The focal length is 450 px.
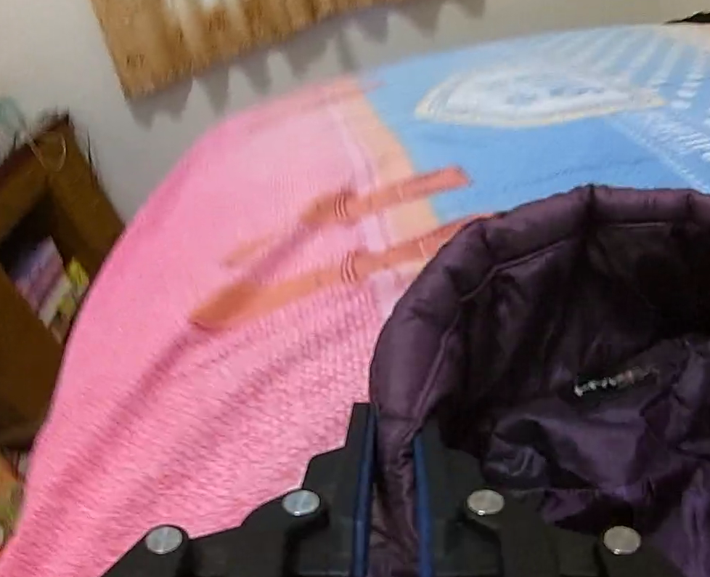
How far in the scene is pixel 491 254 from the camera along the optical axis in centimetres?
15.9

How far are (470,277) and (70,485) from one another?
0.296 m

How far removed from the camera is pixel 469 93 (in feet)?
2.093

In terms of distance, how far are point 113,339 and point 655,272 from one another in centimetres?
42.6

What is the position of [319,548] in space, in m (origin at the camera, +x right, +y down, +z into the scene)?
(-0.007, 0.045, 0.068)

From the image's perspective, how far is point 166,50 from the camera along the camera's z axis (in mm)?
1470

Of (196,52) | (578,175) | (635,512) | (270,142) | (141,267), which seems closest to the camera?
(635,512)

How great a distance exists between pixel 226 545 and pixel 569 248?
0.161 meters

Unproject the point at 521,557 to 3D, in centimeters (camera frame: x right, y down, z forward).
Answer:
(2.6, 4.2, 5.7)

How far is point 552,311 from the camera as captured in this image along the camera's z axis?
0.584 ft

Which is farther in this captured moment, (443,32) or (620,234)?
(443,32)

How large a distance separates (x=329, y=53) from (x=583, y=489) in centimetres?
182.1

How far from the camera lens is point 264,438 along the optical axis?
9.75 inches

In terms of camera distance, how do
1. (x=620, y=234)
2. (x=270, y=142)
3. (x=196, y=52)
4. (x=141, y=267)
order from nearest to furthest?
1. (x=620, y=234)
2. (x=141, y=267)
3. (x=270, y=142)
4. (x=196, y=52)

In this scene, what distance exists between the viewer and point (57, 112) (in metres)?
1.524

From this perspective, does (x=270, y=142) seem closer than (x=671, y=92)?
No

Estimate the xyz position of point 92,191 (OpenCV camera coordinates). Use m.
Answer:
(-1.157, -0.429, 1.683)

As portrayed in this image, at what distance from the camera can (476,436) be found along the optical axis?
0.177 metres

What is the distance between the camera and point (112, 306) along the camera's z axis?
433mm

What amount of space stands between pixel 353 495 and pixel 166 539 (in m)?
0.037

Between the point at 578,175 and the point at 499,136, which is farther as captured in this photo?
the point at 499,136

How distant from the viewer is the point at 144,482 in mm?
237

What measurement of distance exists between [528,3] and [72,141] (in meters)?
2.025
